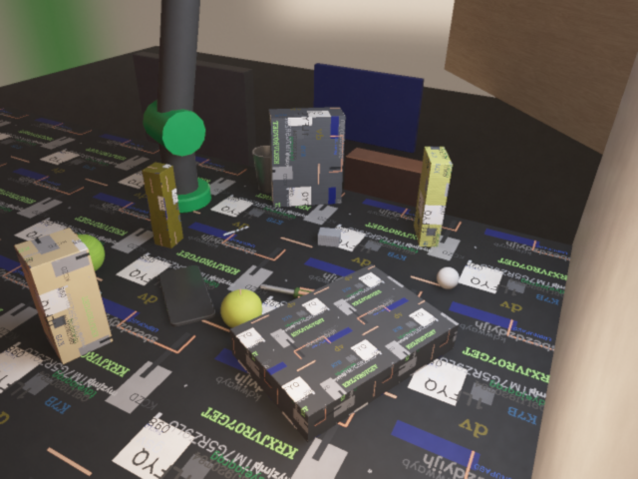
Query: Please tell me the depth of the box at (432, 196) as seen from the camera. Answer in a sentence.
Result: The box at (432, 196) has a depth from the camera of 100.9 centimetres.
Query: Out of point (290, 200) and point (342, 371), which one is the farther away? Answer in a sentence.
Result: Comparing point (342, 371) and point (290, 200), the more distant object is point (290, 200).
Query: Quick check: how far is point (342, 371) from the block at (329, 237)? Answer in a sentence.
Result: The distance of point (342, 371) from the block at (329, 237) is about 39.8 centimetres.
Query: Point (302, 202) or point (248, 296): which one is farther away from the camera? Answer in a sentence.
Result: Comparing point (302, 202) with point (248, 296), the object at greater depth is point (302, 202).
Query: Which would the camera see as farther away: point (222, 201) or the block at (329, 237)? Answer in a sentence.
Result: Checking point (222, 201) against the block at (329, 237), the farther from the camera turns out to be point (222, 201).
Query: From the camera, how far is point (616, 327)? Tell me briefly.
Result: The depth of point (616, 327) is 38.7 centimetres.
